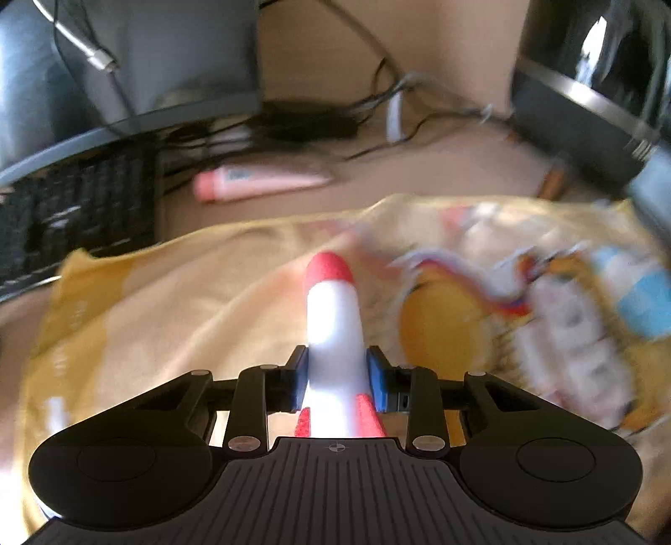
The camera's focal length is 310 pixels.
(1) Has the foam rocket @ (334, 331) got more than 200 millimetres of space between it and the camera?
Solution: no
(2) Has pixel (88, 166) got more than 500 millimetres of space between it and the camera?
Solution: no
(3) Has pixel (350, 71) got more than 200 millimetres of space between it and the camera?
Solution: yes
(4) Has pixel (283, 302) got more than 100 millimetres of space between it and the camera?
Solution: yes
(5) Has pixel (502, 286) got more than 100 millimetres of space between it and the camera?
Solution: yes
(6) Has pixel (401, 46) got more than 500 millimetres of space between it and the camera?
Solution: no
